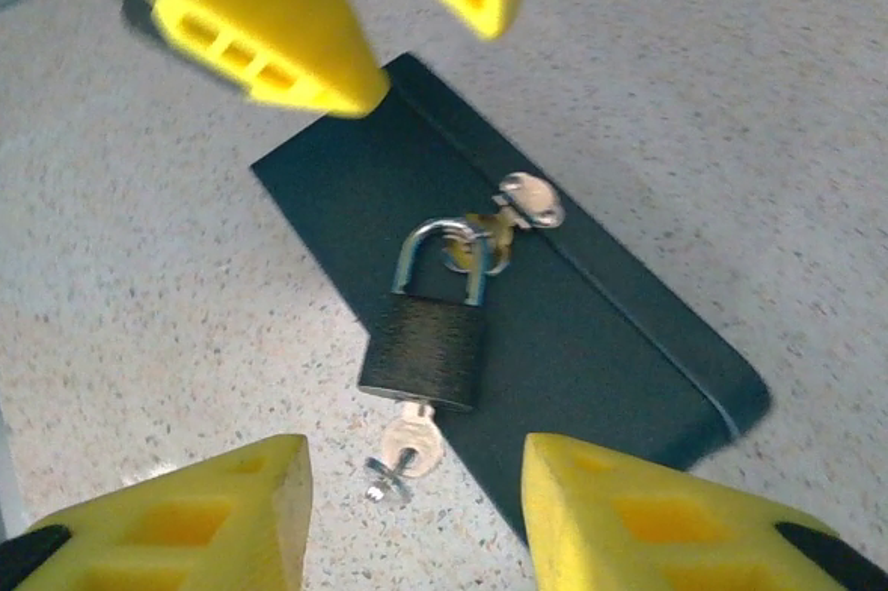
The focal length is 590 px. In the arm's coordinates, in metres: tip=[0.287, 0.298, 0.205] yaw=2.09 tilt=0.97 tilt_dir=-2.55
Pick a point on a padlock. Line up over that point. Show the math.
Padlock: at (430, 349)
Spot straight below the gripper: (464, 533)
Offset right in the image ≈ -0.002 m
Offset up in the image ≈ 0.039 m
Image right, in the arm's axes = (cos(yaw), sin(yaw)) = (cos(2.09), sin(2.09)) = (-0.496, 0.868)
Image up, in the arm's axes = (-sin(yaw), cos(yaw)) = (-0.868, -0.496)
Move = offset right * image right + offset up * image up = -0.002 * (-0.496, 0.868) + 0.039 * (-0.868, -0.496) = (-0.033, -0.021) m
Target = tip + move = (0.287, 0.298) + (-0.033, -0.021) = (0.254, 0.277) m
Length of the move = sqrt((-0.033)^2 + (-0.021)^2) = 0.039 m
Lined up before the move (within 0.02 m)? 0.039 >= 0.02, so no
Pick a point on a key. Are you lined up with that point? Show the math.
Key: at (406, 450)
Spot straight below the gripper: (464, 533)
Offset right in the image ≈ -0.009 m
Offset up in the image ≈ 0.014 m
Image right, in the arm's axes = (cos(yaw), sin(yaw)) = (cos(2.09), sin(2.09)) = (-0.496, 0.868)
Image up, in the arm's axes = (-sin(yaw), cos(yaw)) = (-0.868, -0.496)
Move = offset right * image right + offset up * image up = -0.009 * (-0.496, 0.868) + 0.014 * (-0.868, -0.496) = (-0.008, -0.015) m
Target = tip + move = (0.287, 0.298) + (-0.008, -0.015) = (0.279, 0.283) m
Length of the move = sqrt((-0.008)^2 + (-0.015)^2) = 0.017 m
Lined up (within 0.02 m)? 0.017 < 0.02, so yes
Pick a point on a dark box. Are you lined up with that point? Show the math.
Dark box: at (602, 329)
Spot straight below the gripper: (464, 533)
Offset right in the image ≈ 0.046 m
Offset up in the image ≈ 0.045 m
Image right, in the arm's axes = (cos(yaw), sin(yaw)) = (cos(2.09), sin(2.09)) = (-0.496, 0.868)
Image up, in the arm's axes = (-sin(yaw), cos(yaw)) = (-0.868, -0.496)
Move = offset right * image right + offset up * image up = 0.046 * (-0.496, 0.868) + 0.045 * (-0.868, -0.496) = (-0.062, 0.018) m
Target = tip + move = (0.287, 0.298) + (-0.062, 0.018) = (0.225, 0.316) m
Length of the move = sqrt((-0.062)^2 + 0.018^2) = 0.065 m
Lined up (within 0.02 m)? 0.065 >= 0.02, so no
